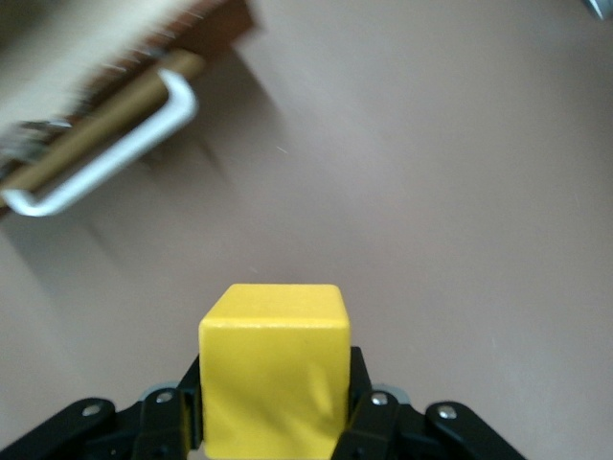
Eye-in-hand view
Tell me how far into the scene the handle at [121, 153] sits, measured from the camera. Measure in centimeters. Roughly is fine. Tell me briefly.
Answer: Roughly 28 centimetres from the viewpoint.
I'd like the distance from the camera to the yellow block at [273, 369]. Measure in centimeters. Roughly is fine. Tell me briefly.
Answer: I'd estimate 12 centimetres.
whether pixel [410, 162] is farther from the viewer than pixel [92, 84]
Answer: Yep
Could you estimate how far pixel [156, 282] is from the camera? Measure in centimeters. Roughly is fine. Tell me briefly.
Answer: The depth is 44 centimetres.
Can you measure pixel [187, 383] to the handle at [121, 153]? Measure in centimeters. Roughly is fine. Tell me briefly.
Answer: It comes to 21 centimetres.
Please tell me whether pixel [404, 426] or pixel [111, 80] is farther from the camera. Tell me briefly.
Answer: My answer is pixel [111, 80].
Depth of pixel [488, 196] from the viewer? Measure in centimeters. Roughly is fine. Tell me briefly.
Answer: Roughly 43 centimetres.
